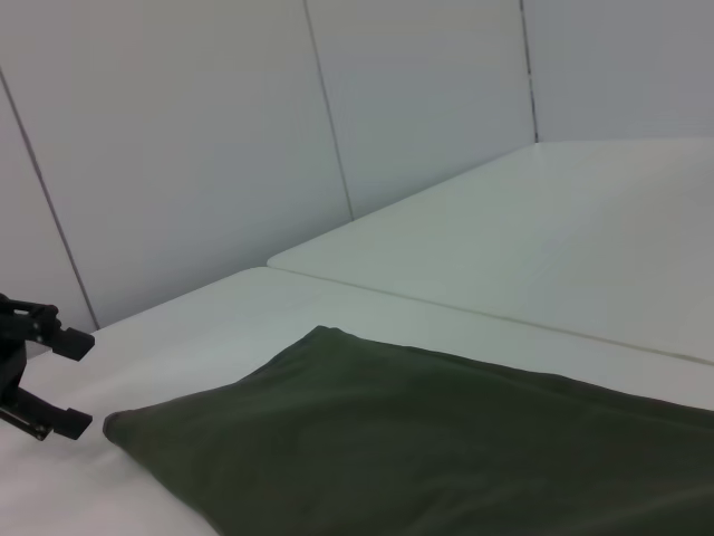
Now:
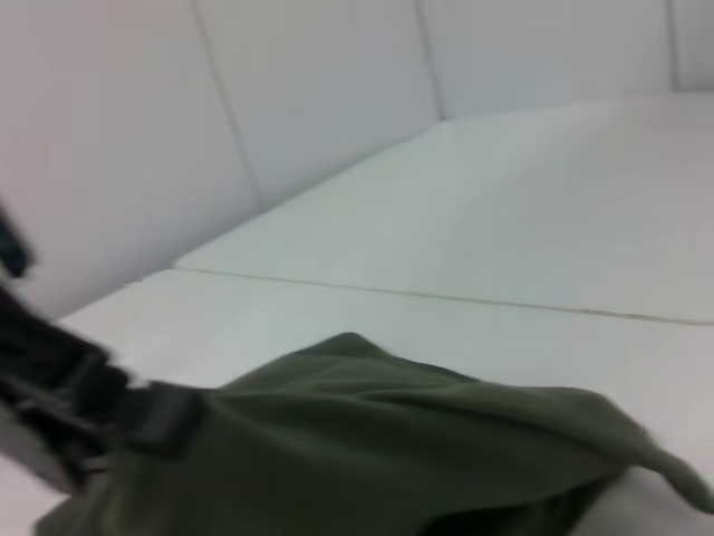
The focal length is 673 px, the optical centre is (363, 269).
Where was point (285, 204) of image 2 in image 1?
[374, 214]
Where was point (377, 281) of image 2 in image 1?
[465, 301]
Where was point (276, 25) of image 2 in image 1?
[382, 40]
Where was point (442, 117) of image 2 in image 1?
[537, 139]
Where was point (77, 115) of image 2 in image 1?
[192, 117]
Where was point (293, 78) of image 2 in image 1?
[394, 93]
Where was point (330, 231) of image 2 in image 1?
[419, 245]
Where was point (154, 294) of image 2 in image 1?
[248, 291]
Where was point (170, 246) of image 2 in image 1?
[263, 245]
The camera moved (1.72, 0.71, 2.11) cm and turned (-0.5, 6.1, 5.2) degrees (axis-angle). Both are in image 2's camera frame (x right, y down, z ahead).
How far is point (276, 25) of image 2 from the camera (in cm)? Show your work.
In image 1: (382, 40)
Lens distortion: small
Without the rotation = (382, 40) rotated by (0.5, -6.1, -5.2) degrees = (289, 35)
Shift in x = 289 - 276 = 13 px
Pixels from centre = 289 - 363 = -74 px
Depth = (focal length × move right - pixels from centre × move ahead) / shift = (673 × 1.72 - (-74) × 2.11) / 13 = (1157.56 - (-156.14)) / 13 = 1313.7 / 13 = 101.1 cm
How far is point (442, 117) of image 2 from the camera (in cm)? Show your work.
In image 1: (537, 139)
Lens distortion: small
Without the rotation = (537, 139) rotated by (0.5, -6.1, -5.2) degrees = (450, 124)
Shift in x = 450 - 442 = 8 px, too small to triangulate
Estimated depth ≈ 125.0 cm
